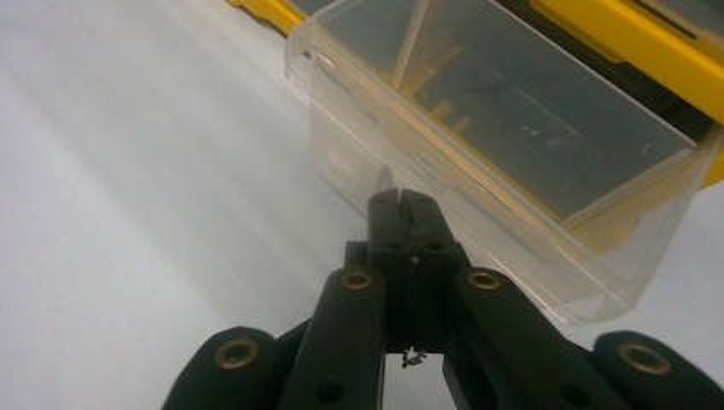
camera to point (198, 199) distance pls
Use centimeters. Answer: 19.2
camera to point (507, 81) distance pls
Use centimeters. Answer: 15.8
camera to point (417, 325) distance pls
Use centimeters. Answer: 8.2
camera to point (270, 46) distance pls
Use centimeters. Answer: 24.4
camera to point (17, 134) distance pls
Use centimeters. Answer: 19.0
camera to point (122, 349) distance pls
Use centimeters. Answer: 15.7
